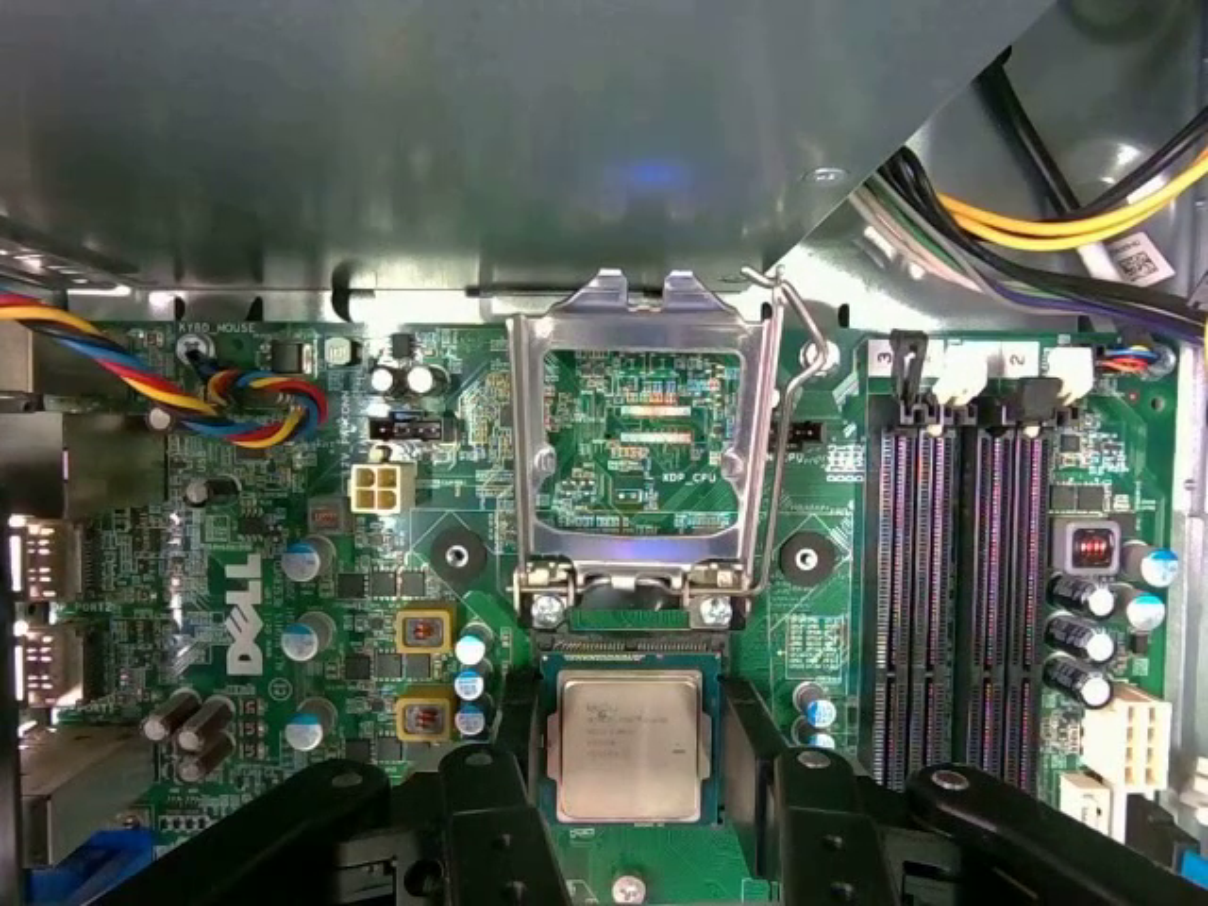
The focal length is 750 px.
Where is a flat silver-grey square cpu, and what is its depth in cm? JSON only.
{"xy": [627, 742], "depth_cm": 15.6}
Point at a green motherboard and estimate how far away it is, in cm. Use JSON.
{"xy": [267, 512], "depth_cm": 16.0}
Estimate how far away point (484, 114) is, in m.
0.074
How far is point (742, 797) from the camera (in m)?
0.129
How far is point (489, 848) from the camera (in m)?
0.083
